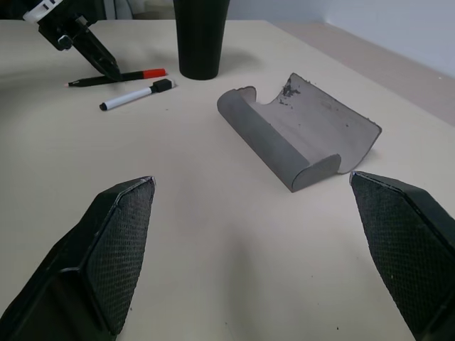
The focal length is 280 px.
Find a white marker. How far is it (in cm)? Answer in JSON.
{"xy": [161, 85], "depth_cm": 37.4}
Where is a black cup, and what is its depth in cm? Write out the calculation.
Position in the image: (201, 37)
Opposite edges: (178, 40), (222, 40)
Span in the image = 222 - 178 = 44 px
True span ≈ 6.3 cm
Distance from the camera = focal length · true span / span in the image = 280 · 6.3 / 44 = 40.1 cm
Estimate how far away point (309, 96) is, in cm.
35.0
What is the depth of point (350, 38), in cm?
70.3
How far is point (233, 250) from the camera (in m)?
0.206
